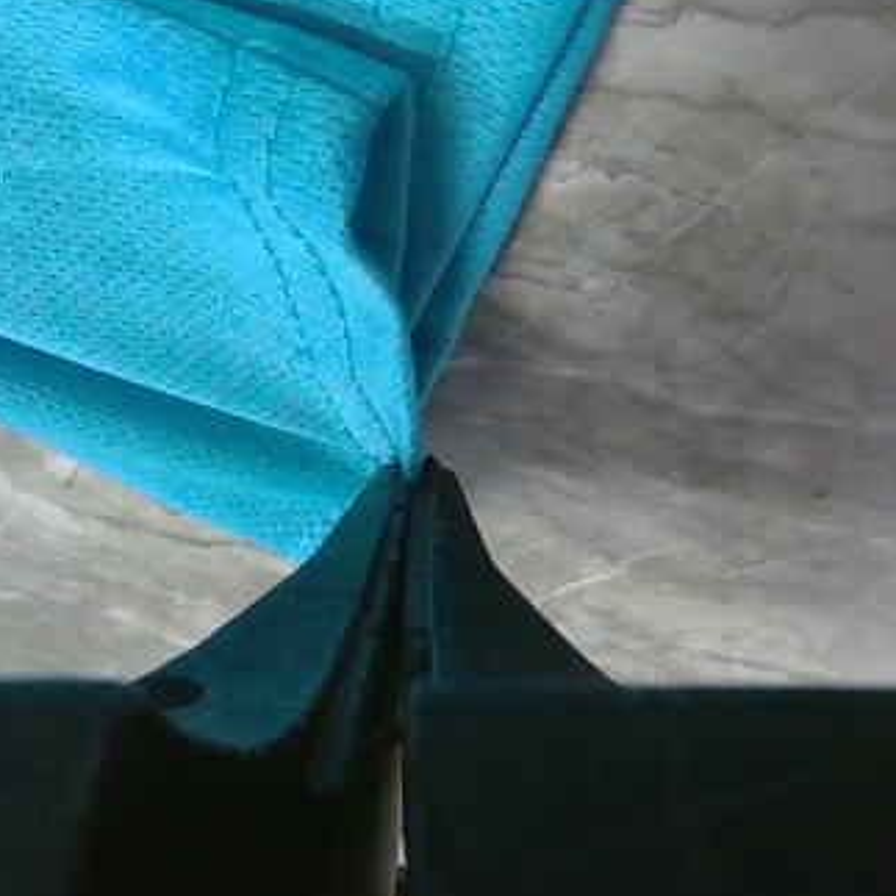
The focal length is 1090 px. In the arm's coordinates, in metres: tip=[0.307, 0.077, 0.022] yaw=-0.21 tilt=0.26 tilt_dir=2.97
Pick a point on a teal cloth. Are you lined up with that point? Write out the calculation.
Teal cloth: pixel (84, 70)
Spot straight below the gripper: (437, 428)
Offset right in the image ≈ -0.036 m
Offset up in the image ≈ 0.058 m
Image right, in the arm's axes = (cos(yaw), sin(yaw)) = (cos(-0.21), sin(-0.21)) = (0.978, -0.208)
Image up, in the arm's axes = (-sin(yaw), cos(yaw)) = (0.208, 0.978)
Move = offset right × image right + offset up × image up = -0.036 × (0.978, -0.208) + 0.058 × (0.208, 0.978) = (-0.023, 0.064) m
New position = tip + move = (0.307, 0.077) + (-0.023, 0.064) = (0.284, 0.141) m
Length of the move = √((-0.023)² + 0.064²) = 0.068 m
Lined up (within 0.02 m)? 0.068 ≥ 0.02, so no
